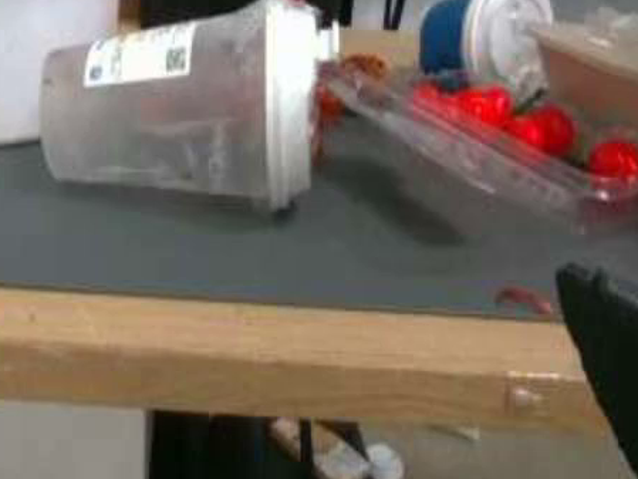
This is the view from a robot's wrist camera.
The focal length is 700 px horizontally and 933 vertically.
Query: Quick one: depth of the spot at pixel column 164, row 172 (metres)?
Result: 0.354 metres
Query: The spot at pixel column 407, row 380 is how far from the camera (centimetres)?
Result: 27.9 centimetres
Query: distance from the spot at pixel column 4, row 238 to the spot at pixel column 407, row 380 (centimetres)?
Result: 19.1 centimetres
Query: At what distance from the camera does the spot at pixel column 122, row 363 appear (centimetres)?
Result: 26.0 centimetres
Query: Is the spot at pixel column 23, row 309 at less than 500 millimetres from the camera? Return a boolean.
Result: true
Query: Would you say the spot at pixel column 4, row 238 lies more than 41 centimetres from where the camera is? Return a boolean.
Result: false
